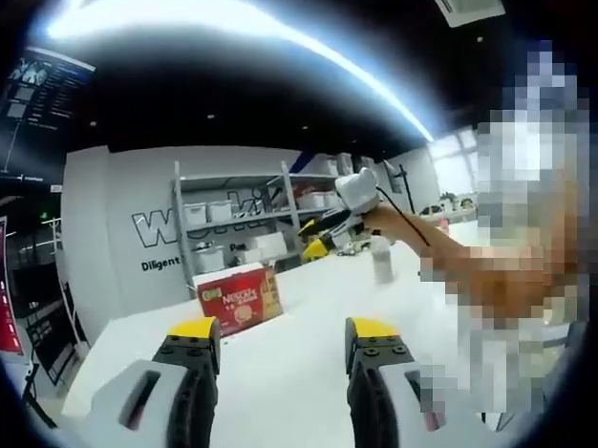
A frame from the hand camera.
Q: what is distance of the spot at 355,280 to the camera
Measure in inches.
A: Estimated at 29.4 in.
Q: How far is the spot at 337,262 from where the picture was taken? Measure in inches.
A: Close to 43.7 in.
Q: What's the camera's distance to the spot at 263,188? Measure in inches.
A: The spot at 263,188 sits about 123.5 in away.
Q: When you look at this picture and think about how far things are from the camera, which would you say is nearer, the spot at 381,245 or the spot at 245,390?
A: The spot at 245,390, I think.
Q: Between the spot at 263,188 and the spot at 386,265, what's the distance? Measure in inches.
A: Estimated: 107.1 in.
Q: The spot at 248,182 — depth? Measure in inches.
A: Its depth is about 111.9 in.
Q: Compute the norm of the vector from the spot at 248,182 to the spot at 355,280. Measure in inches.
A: That's roughly 96.2 in.
